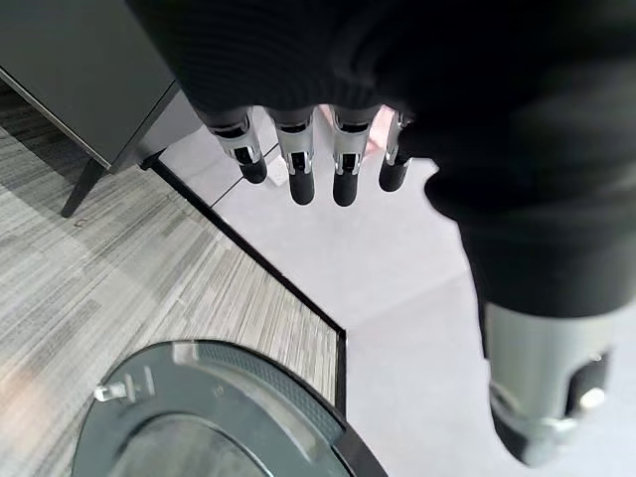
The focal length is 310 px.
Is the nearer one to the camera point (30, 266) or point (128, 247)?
point (30, 266)

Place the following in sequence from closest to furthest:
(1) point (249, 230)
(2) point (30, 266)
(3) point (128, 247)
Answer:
1. (2) point (30, 266)
2. (3) point (128, 247)
3. (1) point (249, 230)

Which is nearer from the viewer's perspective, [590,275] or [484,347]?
[590,275]

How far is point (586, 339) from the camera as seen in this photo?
69 millimetres

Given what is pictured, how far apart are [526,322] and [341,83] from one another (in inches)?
2.75

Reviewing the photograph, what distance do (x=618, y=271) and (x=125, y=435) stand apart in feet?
1.052

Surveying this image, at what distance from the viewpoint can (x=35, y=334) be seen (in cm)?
59.2

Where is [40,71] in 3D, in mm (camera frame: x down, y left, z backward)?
(-302, 460, -490)

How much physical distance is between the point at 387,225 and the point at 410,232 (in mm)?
91

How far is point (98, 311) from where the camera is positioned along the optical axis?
27.74 inches

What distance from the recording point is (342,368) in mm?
1136

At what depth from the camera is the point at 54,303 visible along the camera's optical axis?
0.644 m

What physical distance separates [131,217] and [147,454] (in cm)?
80.9

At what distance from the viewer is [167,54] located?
0.068 m

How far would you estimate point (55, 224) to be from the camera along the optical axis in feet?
2.369

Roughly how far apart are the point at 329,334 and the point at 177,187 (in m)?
0.806

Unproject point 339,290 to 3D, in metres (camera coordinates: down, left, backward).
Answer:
(0.132, -0.058, -1.207)

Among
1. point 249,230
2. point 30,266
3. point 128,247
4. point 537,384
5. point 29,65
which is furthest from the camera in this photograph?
point 249,230

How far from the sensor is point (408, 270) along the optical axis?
116.4 centimetres

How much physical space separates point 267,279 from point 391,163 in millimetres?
1054

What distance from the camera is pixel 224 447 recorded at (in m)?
0.218

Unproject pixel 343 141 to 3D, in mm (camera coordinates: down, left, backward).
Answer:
(-53, -9, -140)

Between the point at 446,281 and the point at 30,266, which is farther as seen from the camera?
the point at 446,281
